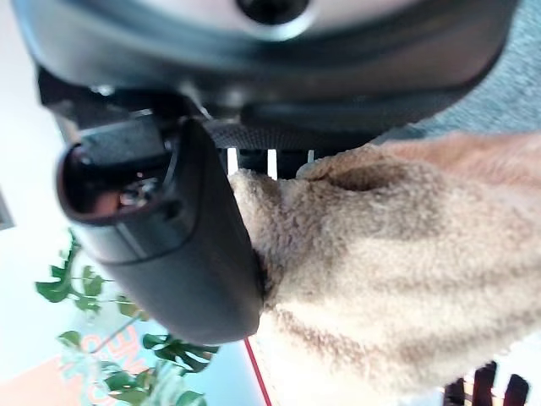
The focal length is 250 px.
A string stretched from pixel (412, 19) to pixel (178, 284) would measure 7.4 cm.
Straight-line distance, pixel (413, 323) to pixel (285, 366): 4.8 cm.
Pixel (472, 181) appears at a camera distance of 8.2 cm.
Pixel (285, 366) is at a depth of 9.5 cm.
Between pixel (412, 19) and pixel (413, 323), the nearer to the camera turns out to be pixel (412, 19).
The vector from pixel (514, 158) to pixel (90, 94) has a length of 14.2 cm.
